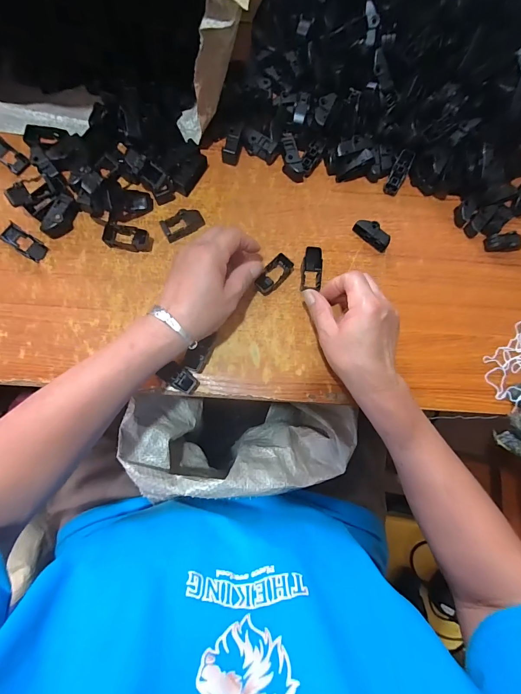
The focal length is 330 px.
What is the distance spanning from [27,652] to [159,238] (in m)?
0.364

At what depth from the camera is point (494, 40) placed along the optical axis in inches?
14.72

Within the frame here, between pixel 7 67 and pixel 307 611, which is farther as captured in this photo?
pixel 7 67

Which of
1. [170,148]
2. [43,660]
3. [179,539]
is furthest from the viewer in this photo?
[170,148]

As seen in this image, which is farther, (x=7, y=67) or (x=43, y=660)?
(x=7, y=67)

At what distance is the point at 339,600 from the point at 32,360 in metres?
0.371

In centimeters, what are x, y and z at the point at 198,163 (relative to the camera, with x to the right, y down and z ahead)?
(-7.3, -21.7, 39.2)

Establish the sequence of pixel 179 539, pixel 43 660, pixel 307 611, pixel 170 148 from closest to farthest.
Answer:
pixel 43 660
pixel 307 611
pixel 179 539
pixel 170 148

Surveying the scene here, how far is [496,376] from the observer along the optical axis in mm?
391

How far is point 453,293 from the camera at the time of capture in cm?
40.5

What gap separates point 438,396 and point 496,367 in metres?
0.078

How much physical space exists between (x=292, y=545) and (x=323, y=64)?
1.739 ft

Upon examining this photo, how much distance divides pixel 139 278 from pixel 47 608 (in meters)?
0.303

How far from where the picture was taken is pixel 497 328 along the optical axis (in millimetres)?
406

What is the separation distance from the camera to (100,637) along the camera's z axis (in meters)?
0.189

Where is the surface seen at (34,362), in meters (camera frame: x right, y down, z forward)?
(-0.248, 0.017, 0.365)

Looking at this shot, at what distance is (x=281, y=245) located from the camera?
404 millimetres

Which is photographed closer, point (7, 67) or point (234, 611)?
point (234, 611)

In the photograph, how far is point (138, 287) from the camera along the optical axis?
15.18 inches

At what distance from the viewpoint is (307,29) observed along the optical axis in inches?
15.61

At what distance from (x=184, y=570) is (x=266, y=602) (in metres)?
0.064

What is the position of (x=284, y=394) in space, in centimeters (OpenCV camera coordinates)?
(2.7, 5.4, 37.6)

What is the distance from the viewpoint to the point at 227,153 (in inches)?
15.85
